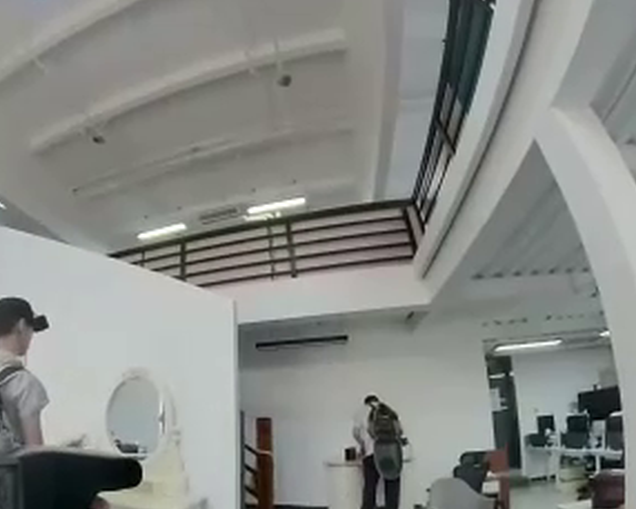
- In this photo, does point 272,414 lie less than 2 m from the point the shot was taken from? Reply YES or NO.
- NO
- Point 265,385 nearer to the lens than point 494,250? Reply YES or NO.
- NO
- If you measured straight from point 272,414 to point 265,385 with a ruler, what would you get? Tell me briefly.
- Straight line: 0.41 m.
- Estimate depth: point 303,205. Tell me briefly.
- Close to 7.31 m.
